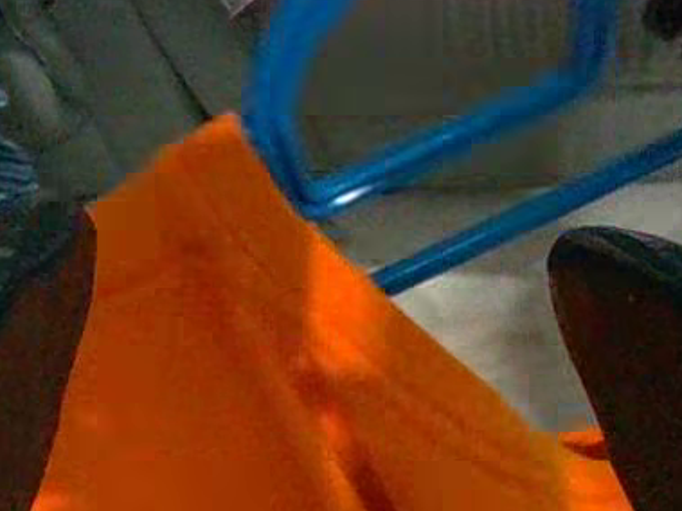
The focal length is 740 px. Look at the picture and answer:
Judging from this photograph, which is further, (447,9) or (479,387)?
(447,9)

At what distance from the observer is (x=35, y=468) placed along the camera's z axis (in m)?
0.080

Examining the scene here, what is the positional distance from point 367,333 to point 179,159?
2.17 inches

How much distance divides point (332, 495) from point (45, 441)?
0.098 m

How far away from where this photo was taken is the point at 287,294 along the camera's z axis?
153 millimetres

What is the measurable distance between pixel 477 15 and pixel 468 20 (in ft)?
0.043

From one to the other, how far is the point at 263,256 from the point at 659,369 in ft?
0.272

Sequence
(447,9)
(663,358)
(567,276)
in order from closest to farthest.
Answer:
(663,358)
(567,276)
(447,9)

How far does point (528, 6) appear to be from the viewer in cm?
76.5

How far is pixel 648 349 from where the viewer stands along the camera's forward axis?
8.7 cm

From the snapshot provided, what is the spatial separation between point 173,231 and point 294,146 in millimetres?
32

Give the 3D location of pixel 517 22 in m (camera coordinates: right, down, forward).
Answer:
(0.188, -0.251, 0.785)

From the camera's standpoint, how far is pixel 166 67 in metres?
1.041

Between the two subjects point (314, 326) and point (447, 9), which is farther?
point (447, 9)

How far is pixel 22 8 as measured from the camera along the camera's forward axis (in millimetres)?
984

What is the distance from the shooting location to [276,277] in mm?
151

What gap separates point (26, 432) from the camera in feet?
0.249

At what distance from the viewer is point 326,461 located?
0.166m

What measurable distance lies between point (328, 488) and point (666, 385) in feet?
0.333

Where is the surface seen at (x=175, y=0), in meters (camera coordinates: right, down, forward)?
(-0.218, -0.336, 0.923)

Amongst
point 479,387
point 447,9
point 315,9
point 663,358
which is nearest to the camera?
point 663,358

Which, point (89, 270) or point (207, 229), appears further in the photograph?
point (207, 229)

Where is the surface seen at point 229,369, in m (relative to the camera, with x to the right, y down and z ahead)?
(-0.024, 0.024, 0.157)
